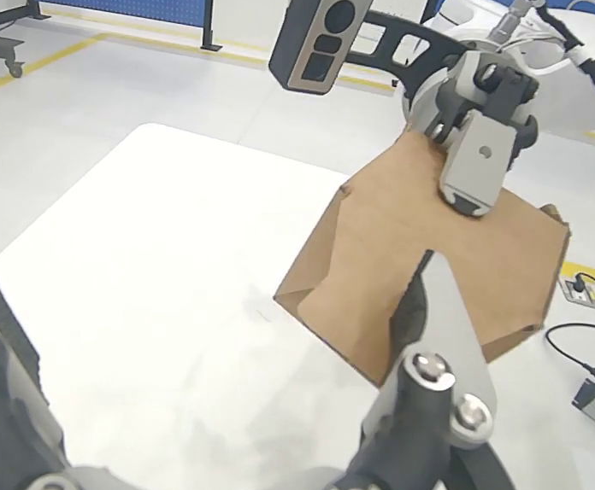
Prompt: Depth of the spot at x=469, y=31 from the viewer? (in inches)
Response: 12.1

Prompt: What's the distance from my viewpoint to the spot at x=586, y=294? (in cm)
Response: 164.9

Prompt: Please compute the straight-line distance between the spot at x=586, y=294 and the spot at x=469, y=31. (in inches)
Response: 65.0

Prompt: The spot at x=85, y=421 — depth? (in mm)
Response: 300

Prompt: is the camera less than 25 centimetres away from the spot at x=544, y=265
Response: yes

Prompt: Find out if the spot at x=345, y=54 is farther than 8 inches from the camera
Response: yes

